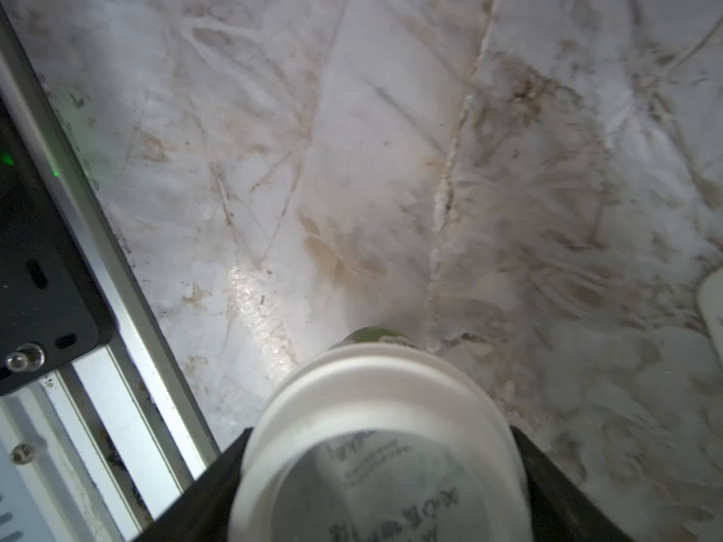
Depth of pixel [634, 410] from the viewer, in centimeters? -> I'd say 18.0cm.
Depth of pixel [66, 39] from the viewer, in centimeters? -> I'd say 17.5cm.
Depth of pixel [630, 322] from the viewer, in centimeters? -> I'd say 17.8cm.
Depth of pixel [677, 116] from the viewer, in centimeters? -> I'd say 17.2cm.
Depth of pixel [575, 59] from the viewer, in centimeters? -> I'd say 17.1cm.
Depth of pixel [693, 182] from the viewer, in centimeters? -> I'd say 17.3cm.
